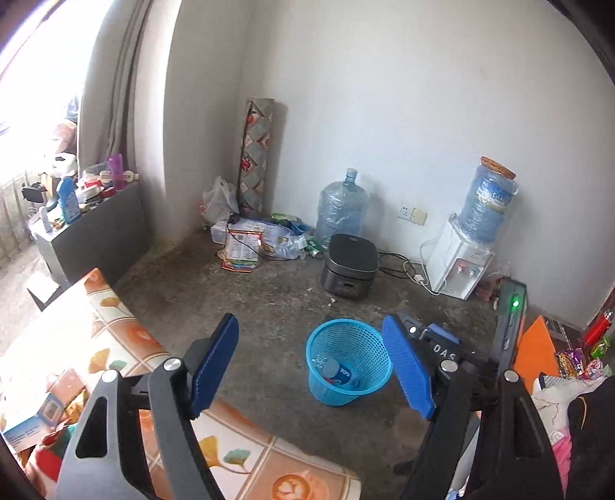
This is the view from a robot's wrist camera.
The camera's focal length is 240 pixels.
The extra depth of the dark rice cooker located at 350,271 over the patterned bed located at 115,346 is 28.8 inches.
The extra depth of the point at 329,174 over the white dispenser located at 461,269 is 8.8 inches.
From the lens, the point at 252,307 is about 37.9 inches away.
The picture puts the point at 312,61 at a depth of 38.6 inches.
